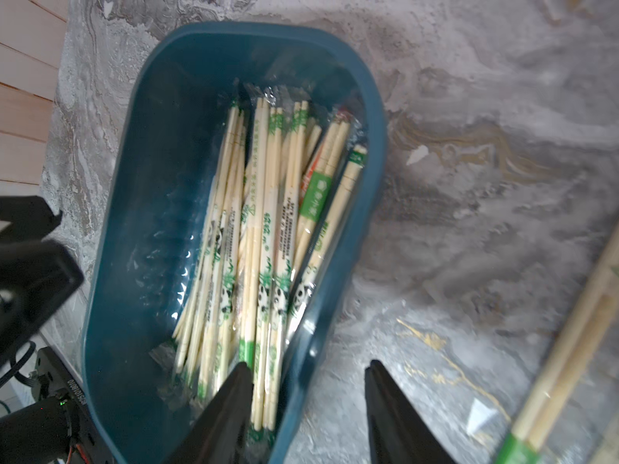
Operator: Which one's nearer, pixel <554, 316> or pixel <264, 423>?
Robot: Pixel <554, 316>.
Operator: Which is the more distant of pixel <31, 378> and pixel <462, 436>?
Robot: Pixel <31, 378>.
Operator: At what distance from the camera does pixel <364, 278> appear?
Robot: Approximately 16.2 cm.
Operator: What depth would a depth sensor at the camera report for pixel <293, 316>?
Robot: Approximately 16.2 cm.
